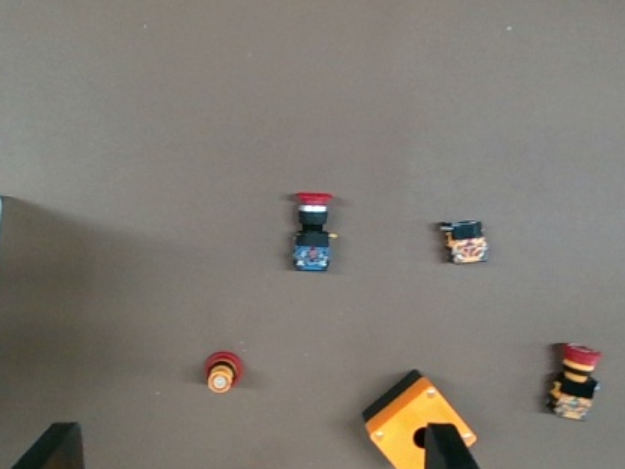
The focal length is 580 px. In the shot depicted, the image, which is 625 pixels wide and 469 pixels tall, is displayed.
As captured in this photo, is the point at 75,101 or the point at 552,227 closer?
the point at 75,101

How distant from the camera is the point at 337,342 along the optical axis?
23.95 inches

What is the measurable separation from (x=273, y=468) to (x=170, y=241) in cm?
26.2

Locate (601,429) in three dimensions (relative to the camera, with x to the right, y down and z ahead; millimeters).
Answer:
(315, 213, 631)

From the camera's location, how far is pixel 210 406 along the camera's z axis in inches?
23.72

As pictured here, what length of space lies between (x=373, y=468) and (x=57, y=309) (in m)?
0.371

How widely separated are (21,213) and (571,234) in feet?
1.878

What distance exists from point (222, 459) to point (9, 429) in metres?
0.223

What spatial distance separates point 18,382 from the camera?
1.932ft

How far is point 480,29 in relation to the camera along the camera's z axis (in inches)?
23.84

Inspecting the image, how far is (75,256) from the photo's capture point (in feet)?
1.928

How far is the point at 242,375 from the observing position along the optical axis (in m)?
0.604

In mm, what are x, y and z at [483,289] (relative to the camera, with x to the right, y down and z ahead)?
(180, 59, 616)

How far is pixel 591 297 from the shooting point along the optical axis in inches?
24.59

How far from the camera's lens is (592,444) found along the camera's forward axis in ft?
2.070

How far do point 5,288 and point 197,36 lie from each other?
1.058 feet

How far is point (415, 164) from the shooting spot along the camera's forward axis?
60.7 cm

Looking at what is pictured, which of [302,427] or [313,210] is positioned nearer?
[313,210]

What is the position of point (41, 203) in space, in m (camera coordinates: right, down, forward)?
(-0.275, -0.032, 0.583)

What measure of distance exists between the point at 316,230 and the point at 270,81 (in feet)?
0.522
